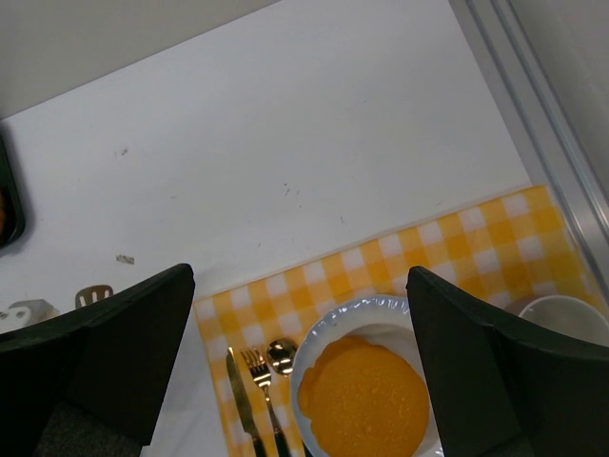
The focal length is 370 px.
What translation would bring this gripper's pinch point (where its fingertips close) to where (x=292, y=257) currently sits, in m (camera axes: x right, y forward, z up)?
(-0.021, 0.340, -0.022)

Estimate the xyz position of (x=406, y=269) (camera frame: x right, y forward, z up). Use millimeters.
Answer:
(111, 443, -52)

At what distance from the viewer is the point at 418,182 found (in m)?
0.47

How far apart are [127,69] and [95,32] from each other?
8.0 cm

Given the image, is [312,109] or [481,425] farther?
[312,109]

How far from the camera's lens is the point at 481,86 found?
0.48 meters

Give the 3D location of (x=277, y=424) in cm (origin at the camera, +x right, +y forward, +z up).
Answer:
(-4.3, 45.0, -24.1)

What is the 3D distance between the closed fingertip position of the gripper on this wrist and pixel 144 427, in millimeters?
72

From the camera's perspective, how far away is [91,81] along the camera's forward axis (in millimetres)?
605

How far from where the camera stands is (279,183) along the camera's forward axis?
0.51 metres

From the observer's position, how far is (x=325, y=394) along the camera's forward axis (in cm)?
34.4

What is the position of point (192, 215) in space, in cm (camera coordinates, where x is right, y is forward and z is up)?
(-17.0, 52.8, 1.4)

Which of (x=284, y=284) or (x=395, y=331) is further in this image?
(x=284, y=284)

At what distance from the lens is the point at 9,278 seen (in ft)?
1.88

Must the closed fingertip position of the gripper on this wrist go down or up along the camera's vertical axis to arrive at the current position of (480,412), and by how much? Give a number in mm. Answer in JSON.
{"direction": "down", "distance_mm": 22}

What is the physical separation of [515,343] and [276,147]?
47.8 cm

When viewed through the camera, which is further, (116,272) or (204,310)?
(116,272)

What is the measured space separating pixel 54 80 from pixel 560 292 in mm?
764

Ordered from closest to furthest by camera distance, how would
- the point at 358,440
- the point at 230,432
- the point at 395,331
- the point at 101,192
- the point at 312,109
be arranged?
the point at 358,440, the point at 395,331, the point at 230,432, the point at 312,109, the point at 101,192

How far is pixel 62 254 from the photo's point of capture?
0.56m

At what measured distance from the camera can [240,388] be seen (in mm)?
466

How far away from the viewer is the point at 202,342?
1.609 ft

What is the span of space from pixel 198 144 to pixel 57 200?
248mm

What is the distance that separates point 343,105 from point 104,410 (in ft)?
1.58

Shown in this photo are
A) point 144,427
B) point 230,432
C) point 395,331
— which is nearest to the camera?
point 144,427

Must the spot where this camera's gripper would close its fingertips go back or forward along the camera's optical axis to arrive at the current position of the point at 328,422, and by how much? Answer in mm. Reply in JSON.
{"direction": "forward", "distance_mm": 191}

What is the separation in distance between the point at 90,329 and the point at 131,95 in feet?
1.97
